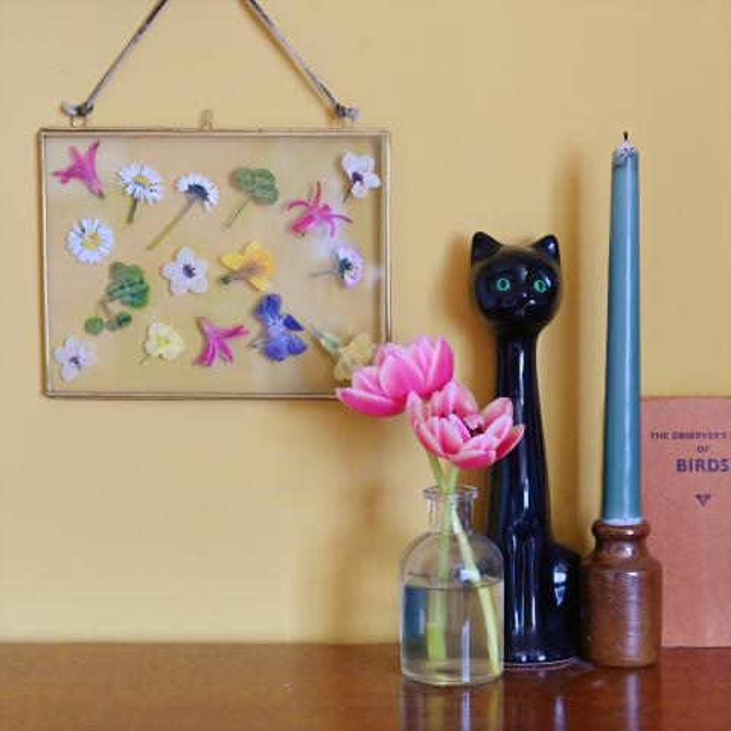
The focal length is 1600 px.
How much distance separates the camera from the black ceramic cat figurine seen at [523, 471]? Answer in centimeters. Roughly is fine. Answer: The depth is 90 cm.
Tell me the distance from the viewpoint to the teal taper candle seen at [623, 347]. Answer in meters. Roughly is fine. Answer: Maybe 0.89 m.
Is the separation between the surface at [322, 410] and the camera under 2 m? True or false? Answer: true
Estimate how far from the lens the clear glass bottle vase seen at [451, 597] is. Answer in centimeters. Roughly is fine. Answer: 87 cm or so.
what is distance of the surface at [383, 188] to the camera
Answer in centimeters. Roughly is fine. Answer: 94 cm, roughly.
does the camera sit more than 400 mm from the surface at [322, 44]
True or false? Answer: true
